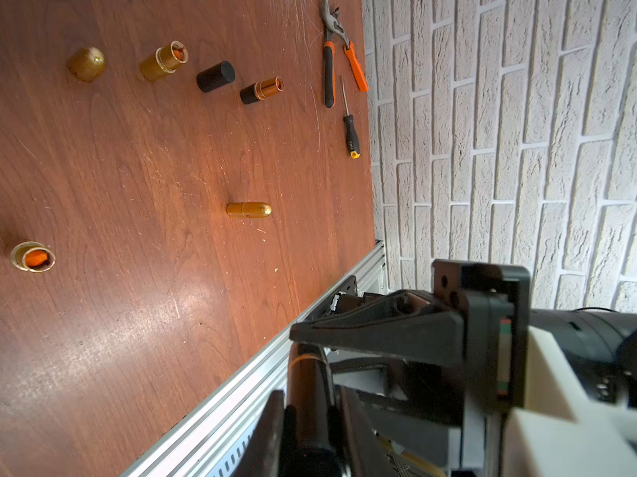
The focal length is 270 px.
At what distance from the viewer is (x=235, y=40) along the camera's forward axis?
0.36 metres

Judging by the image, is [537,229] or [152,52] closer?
[152,52]

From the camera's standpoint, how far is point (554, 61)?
527 millimetres

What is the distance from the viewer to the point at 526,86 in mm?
559

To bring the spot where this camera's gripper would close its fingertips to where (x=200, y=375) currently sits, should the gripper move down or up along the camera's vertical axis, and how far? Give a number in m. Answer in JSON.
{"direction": "down", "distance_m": 0.115}

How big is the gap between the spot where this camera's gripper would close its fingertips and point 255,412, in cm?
39.9

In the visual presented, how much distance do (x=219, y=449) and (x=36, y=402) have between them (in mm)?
233

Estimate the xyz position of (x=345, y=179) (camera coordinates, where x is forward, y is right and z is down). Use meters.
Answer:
(0.621, 0.062, -0.124)

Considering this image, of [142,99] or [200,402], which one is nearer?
[142,99]

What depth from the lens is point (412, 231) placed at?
782mm

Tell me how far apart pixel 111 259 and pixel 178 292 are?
78mm

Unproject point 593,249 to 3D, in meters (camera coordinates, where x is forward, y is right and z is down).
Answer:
(0.571, 0.577, 0.022)

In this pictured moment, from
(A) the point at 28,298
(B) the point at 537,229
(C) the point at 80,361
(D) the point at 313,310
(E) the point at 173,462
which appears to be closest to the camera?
(A) the point at 28,298

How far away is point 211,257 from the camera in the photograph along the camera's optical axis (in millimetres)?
346

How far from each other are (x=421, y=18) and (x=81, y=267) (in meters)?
0.77

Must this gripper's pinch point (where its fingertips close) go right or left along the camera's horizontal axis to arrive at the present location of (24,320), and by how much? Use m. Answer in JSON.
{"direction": "left", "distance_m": 0.237}

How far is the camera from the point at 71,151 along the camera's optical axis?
0.23 meters

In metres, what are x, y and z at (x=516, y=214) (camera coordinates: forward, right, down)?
(0.629, 0.458, -0.052)

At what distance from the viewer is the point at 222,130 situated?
351mm

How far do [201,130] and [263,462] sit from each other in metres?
0.34

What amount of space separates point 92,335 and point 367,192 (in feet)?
2.02

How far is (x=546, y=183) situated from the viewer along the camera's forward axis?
1.921ft

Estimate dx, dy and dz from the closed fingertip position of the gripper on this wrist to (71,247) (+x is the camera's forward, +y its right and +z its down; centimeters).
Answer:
(13.9, -21.7, -4.5)

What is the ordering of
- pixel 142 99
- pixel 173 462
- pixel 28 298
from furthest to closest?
pixel 173 462 > pixel 142 99 > pixel 28 298

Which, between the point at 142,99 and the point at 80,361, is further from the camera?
the point at 142,99

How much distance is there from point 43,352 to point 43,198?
4.79 inches

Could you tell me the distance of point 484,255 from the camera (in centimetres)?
69.4
